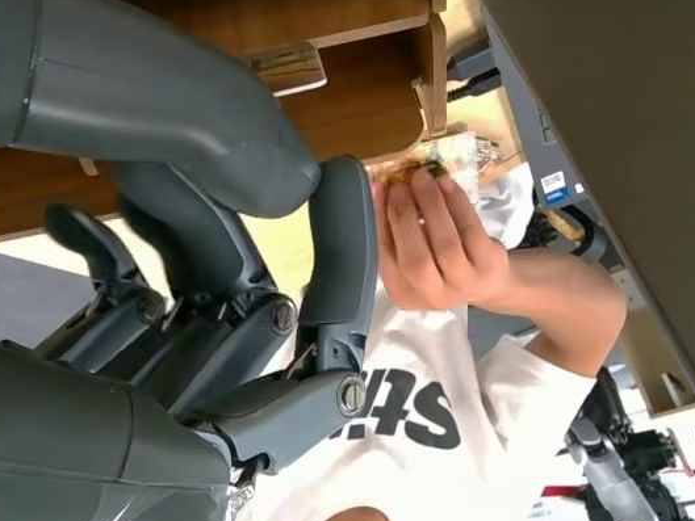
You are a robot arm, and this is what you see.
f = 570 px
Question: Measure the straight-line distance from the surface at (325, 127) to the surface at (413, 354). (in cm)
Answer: The distance is about 49.1 cm.

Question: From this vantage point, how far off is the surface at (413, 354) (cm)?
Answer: Close to 64.0 cm.

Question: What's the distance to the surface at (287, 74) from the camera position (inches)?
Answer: The camera is 5.7 in from the surface at (287, 74).

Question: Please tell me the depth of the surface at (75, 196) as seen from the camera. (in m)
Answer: Looks like 0.171 m.

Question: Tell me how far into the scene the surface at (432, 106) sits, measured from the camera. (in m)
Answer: Approximately 0.169 m.

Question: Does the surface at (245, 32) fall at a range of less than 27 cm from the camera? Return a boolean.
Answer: true

